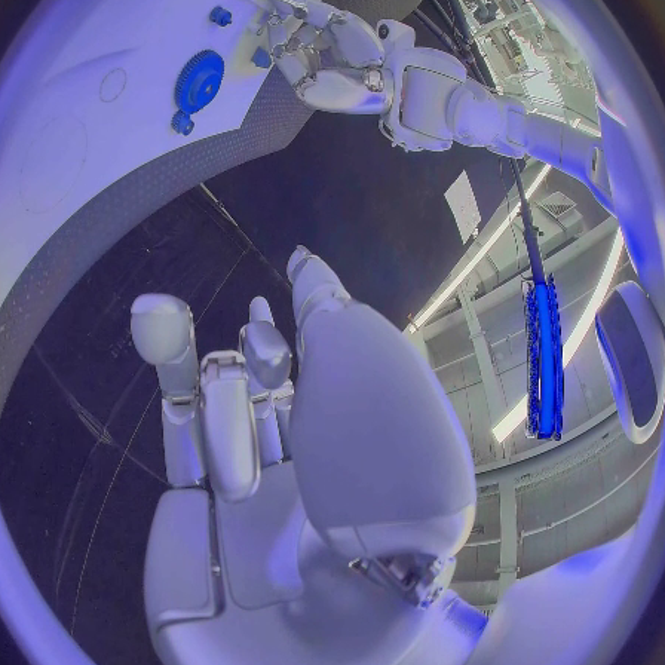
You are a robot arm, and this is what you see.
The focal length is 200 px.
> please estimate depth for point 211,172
Close to 0.296 m.
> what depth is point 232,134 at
The camera is 0.262 m from point 232,134.
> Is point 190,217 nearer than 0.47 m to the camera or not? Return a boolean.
False
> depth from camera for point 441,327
The depth is 3.021 m.
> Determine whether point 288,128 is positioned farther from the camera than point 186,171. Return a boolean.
True
